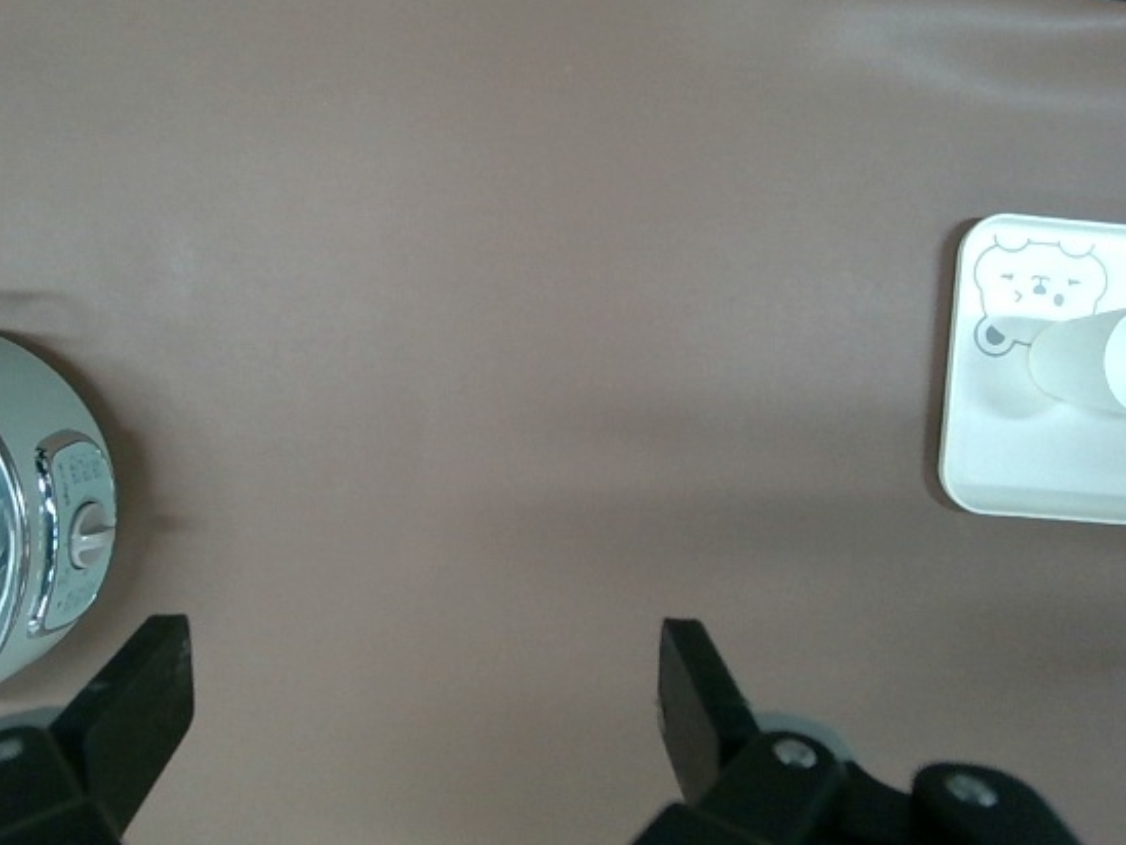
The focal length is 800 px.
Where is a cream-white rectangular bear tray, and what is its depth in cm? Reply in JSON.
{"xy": [1024, 453], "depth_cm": 58.9}
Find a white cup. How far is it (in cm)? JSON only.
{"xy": [1077, 356], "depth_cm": 53.7}
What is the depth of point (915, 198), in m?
0.589
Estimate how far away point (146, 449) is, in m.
0.572
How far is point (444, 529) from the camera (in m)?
0.579
